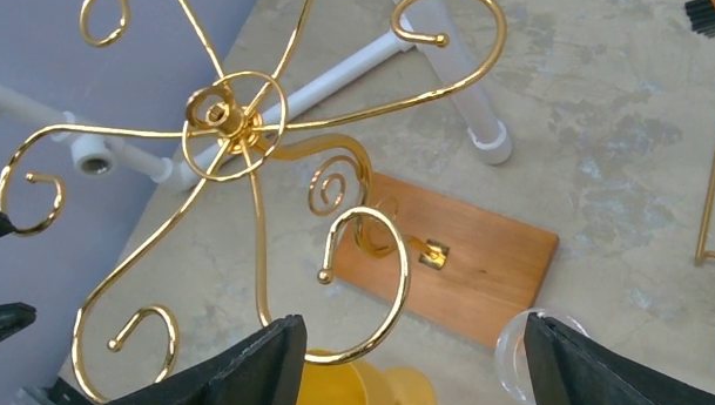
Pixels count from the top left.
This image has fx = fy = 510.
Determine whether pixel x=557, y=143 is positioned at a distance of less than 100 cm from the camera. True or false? true
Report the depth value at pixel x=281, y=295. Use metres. 0.587 m
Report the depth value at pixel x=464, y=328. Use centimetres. 46.3 cm
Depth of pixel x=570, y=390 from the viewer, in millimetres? 98 mm
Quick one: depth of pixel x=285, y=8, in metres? 0.736 m
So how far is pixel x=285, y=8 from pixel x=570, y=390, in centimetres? 72.2 cm
